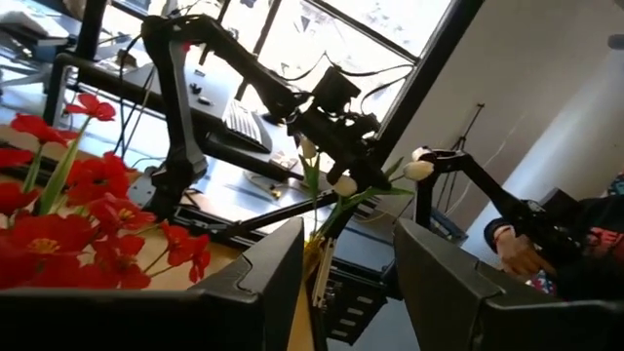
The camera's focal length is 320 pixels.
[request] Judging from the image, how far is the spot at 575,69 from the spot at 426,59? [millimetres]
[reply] 3143 mm
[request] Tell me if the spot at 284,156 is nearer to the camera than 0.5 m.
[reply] No
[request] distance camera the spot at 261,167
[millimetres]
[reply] 1088 mm
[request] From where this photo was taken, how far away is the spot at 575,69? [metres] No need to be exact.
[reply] 2.79 m
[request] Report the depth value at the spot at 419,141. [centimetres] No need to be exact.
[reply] 319 cm
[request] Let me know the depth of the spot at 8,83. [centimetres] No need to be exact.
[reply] 245 cm
